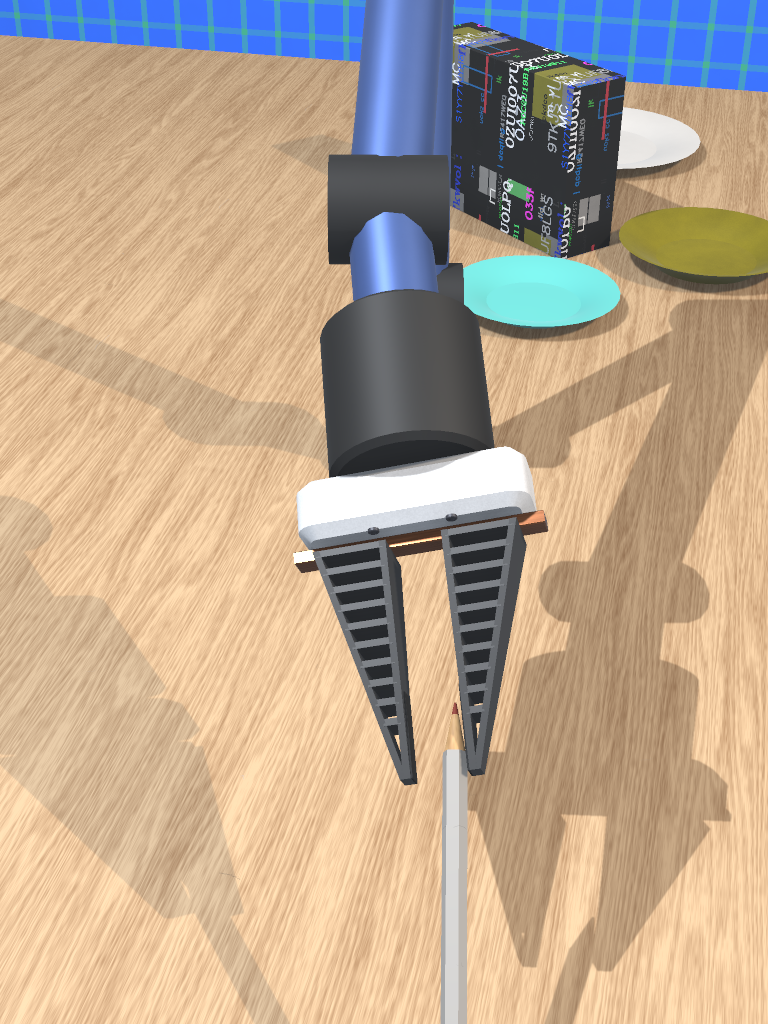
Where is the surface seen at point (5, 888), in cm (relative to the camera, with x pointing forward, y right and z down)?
(66.9, -17.4, 17.4)

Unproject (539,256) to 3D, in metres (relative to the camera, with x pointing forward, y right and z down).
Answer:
(1.248, 0.134, -0.220)

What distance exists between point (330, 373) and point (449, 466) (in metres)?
0.07

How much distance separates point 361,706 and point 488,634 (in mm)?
195

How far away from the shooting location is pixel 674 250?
4.233ft

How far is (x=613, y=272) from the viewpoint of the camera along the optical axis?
1.26 meters

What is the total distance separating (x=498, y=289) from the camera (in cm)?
121.7

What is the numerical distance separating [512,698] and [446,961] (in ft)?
0.82

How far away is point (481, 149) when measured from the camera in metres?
1.32

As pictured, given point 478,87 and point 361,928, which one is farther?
point 478,87

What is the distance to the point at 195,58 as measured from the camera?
179.3 cm

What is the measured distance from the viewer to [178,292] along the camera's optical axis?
121.7 centimetres

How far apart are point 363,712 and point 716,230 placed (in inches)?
28.50

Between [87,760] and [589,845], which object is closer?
[589,845]

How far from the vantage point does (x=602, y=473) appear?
979 millimetres

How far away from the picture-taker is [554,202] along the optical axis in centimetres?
126.0
